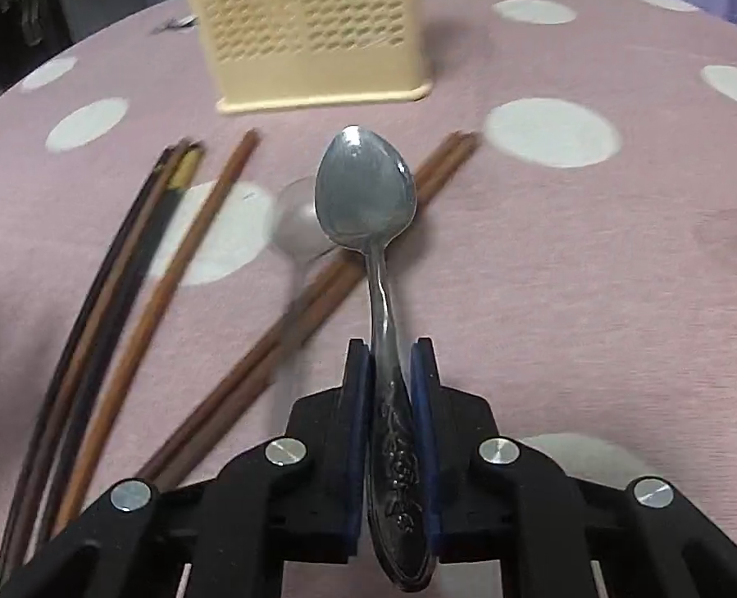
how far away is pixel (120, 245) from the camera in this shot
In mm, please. Estimated at 217 millimeters.
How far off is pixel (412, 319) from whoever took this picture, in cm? Maybe 17.9 centimeters.
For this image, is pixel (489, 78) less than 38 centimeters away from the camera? Yes
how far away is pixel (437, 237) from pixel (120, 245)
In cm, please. It's about 14.6 centimeters.
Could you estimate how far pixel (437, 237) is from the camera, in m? 0.203 meters, roughly.
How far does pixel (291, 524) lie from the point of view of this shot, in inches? It's about 2.8 inches away.
